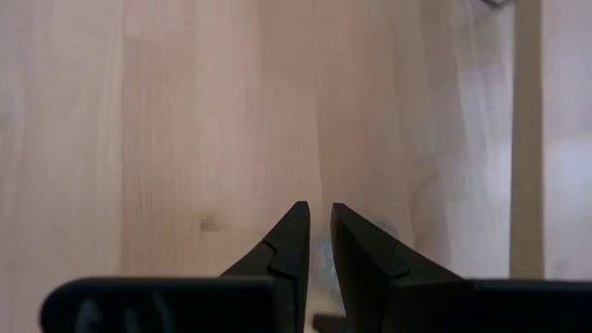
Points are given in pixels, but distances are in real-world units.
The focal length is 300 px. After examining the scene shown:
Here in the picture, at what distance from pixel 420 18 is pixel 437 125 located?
119mm

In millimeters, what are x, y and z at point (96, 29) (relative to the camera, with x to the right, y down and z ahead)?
(-124, -85, 187)

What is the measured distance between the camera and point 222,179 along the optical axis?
0.678 ft

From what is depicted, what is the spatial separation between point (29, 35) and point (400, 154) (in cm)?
28.1

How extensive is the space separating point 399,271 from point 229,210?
159 millimetres

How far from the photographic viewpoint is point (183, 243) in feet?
0.624

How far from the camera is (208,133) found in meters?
0.207

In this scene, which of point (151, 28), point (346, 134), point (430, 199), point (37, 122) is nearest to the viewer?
point (37, 122)

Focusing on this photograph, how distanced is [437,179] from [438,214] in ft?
0.110

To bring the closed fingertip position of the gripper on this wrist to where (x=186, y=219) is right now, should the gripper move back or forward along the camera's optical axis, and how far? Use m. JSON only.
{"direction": "forward", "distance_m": 0.084}

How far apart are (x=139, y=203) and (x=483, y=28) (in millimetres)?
426

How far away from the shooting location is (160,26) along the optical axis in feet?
0.668

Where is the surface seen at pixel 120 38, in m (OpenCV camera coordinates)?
(-0.112, -0.082, 0.192)

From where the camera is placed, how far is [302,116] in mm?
241

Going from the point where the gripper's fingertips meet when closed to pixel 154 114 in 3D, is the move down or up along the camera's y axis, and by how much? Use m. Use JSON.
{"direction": "up", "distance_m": 0.051}

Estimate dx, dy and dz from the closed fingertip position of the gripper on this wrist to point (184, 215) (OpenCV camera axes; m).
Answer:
(-0.081, 0.014, 0.084)

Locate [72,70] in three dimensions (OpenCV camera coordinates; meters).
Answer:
(-0.133, -0.056, 0.178)

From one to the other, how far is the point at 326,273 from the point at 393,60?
0.686ft

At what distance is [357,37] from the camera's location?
0.912 ft

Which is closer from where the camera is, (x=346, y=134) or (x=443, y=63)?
(x=346, y=134)

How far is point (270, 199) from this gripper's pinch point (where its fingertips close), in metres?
0.114

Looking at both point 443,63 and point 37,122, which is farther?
point 443,63

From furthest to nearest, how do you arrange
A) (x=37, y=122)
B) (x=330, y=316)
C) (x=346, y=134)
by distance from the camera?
1. (x=346, y=134)
2. (x=330, y=316)
3. (x=37, y=122)

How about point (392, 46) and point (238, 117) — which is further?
point (392, 46)

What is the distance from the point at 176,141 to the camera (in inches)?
7.77

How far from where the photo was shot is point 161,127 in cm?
19.5

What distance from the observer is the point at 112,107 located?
0.184m
